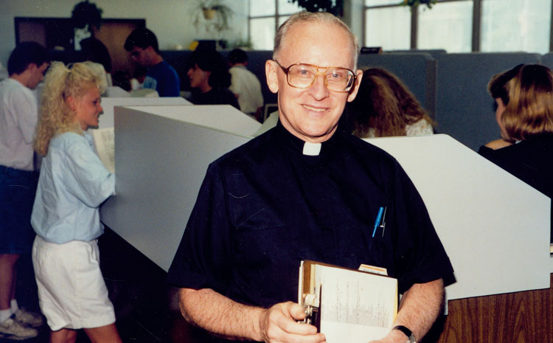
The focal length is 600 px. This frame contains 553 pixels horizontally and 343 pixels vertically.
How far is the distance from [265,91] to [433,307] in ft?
16.6

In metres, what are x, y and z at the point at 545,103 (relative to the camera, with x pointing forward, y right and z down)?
(2.09, 0.94, -0.24)

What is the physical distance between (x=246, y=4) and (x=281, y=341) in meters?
12.0

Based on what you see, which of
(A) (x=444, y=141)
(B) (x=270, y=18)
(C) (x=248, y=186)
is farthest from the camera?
(B) (x=270, y=18)

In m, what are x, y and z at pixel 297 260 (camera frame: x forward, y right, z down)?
(1.06, 0.04, 0.16)

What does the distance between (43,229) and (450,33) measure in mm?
7246

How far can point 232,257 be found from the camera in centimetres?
108

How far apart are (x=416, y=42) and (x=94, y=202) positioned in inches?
294

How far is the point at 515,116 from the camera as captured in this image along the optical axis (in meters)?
2.10

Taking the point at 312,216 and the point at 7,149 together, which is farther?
the point at 7,149

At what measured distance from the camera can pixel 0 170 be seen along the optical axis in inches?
117

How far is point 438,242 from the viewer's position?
3.72ft

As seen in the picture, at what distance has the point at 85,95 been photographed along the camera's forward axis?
7.36 feet

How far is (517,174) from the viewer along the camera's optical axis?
1.96m

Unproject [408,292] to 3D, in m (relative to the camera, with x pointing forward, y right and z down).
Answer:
(1.11, 0.24, 0.22)

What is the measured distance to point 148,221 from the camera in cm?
198

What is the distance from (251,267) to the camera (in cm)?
107

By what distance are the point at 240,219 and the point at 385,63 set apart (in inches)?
118

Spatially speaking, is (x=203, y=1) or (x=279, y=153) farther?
(x=203, y=1)

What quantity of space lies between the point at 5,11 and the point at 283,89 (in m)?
10.2

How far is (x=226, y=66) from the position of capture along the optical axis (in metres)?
3.55

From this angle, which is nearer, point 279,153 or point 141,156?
point 279,153

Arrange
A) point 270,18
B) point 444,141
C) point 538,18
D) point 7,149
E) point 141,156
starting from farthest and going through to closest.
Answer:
point 270,18 → point 538,18 → point 7,149 → point 141,156 → point 444,141
